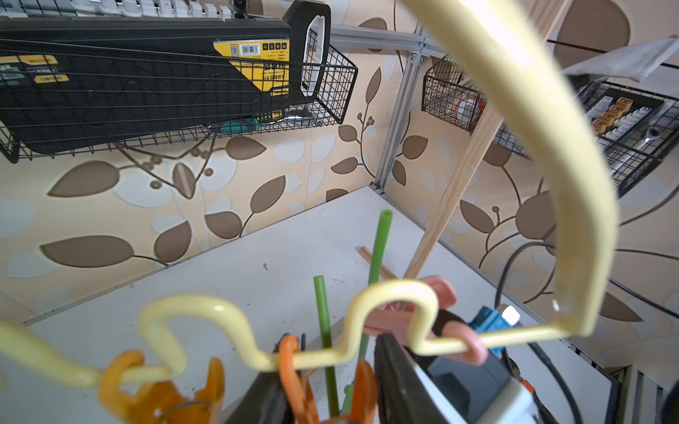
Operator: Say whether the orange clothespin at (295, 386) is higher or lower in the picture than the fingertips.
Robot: lower
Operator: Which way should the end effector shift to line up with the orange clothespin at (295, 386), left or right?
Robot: left
